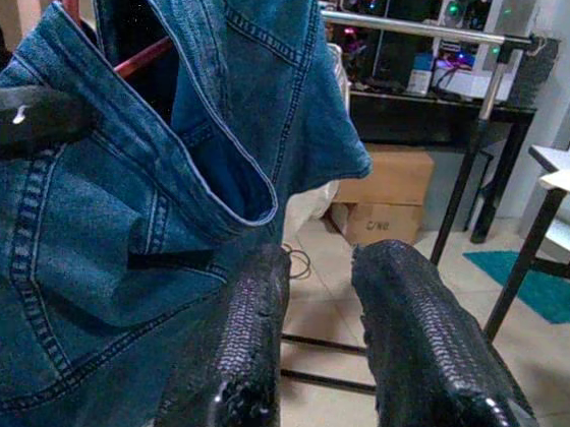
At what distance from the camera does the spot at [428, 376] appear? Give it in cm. 6.2 cm
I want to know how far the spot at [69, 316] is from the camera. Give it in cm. 24.7 cm
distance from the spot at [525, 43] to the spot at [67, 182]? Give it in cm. 90.2 cm
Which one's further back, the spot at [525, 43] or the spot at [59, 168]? the spot at [525, 43]
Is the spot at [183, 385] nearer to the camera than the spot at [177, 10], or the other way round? the spot at [183, 385]
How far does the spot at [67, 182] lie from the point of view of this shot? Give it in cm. 21.6 cm
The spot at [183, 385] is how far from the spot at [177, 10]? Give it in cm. 22.4 cm
